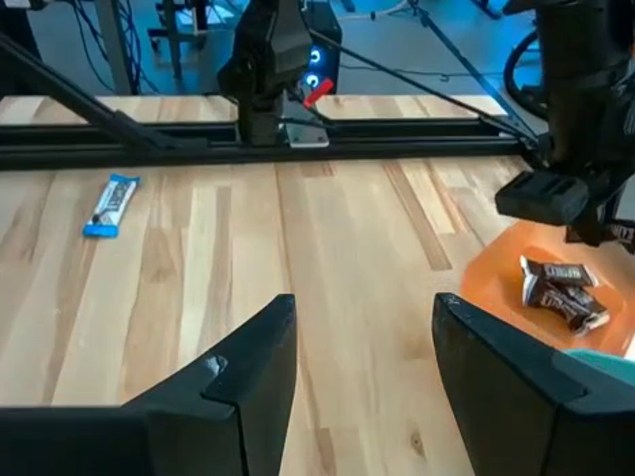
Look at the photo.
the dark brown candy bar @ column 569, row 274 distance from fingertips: 14.7 inches
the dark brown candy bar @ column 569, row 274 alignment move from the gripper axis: 8.3 inches right, 4.7 inches down
